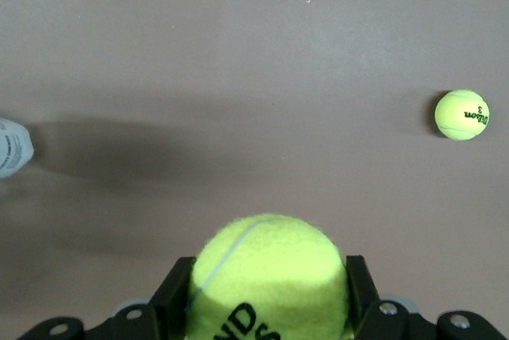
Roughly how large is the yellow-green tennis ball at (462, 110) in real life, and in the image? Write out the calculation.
True span ~ 6.7 cm
Edges: (462, 90), (462, 140)
Apparent span = 140 - 90 = 50 px
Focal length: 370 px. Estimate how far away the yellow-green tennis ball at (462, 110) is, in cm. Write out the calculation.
Depth = focal length * true span / apparent span = 370 * 6.7 / 50 = 49.6 cm
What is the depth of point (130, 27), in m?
0.491
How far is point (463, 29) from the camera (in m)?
0.519
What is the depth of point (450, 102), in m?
0.491
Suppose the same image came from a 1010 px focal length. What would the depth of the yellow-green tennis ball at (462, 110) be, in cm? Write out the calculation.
Depth = focal length * true span / apparent span = 1010 * 6.7 / 50 = 135.3 cm
